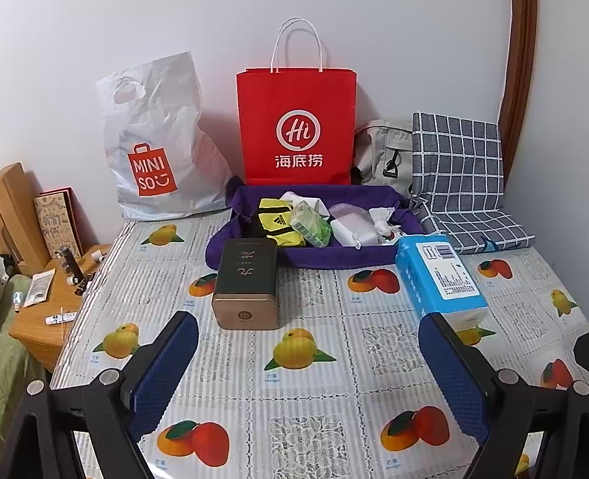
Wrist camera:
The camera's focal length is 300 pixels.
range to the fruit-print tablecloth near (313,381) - 32 centimeters
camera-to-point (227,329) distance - 38 centimeters
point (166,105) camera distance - 42 centimeters
